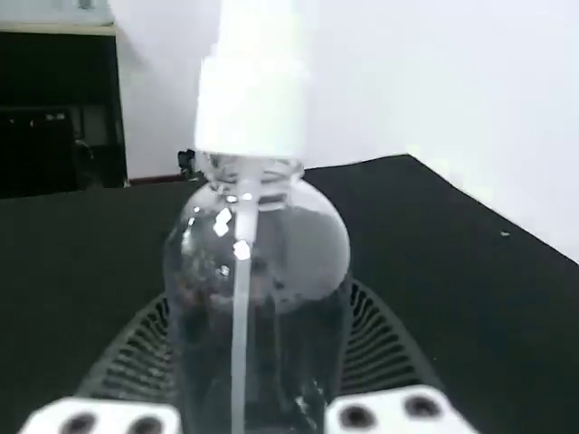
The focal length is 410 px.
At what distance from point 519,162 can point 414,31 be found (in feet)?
0.720

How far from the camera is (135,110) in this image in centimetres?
150.3

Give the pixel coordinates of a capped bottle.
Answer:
(253, 270)

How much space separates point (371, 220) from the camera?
1.386ft

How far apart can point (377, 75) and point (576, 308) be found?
403 mm

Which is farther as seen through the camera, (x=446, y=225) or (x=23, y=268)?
(x=446, y=225)

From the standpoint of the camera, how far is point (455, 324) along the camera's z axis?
12.33 inches

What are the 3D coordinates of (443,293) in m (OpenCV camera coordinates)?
(0.133, 0.066, 0.342)

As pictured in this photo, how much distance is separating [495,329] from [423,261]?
0.084m

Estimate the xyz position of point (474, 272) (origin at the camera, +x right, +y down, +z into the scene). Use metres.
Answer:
(0.171, 0.053, 0.371)

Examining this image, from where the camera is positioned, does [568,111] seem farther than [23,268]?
Yes

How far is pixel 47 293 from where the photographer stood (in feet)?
0.904

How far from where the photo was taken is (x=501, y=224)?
44.0cm

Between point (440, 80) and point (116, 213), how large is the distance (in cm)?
41.2

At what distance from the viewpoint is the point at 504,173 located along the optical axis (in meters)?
0.463

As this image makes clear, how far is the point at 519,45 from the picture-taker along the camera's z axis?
0.424 m

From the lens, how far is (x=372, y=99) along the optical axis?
2.064 feet

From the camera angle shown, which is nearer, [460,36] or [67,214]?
[67,214]
